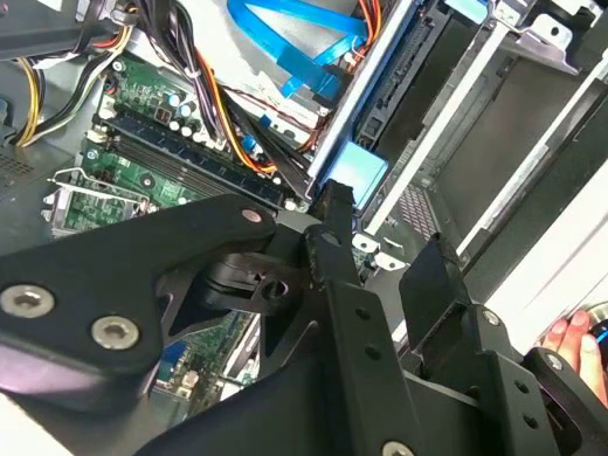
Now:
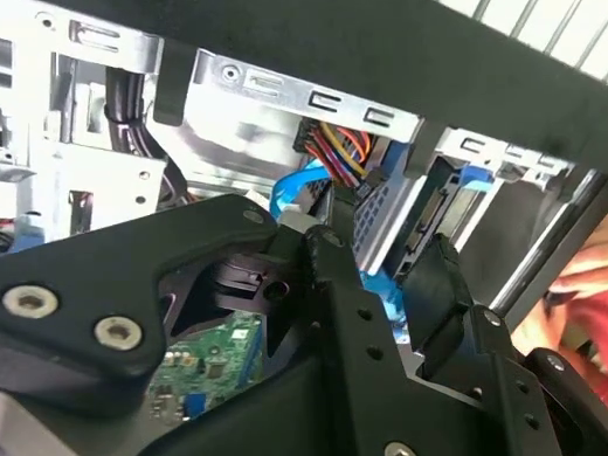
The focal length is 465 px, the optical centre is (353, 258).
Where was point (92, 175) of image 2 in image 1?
out of view
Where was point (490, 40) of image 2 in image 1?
out of view
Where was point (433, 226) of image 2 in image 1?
[413, 69]
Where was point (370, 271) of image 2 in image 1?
[333, 127]
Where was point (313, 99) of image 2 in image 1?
out of view
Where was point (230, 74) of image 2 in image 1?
out of view
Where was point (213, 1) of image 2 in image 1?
out of view
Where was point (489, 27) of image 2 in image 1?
out of view
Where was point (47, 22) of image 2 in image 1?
out of view
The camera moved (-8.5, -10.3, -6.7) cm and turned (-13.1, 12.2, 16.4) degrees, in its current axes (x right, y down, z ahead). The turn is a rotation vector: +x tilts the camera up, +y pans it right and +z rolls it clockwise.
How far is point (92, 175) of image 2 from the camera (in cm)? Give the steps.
Match in image 1: out of view, so can't triangulate
Depth by eye ~ 15.5 cm
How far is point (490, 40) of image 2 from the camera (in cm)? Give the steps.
Match in image 1: out of view, so can't triangulate
Depth by eye ~ 16.1 cm
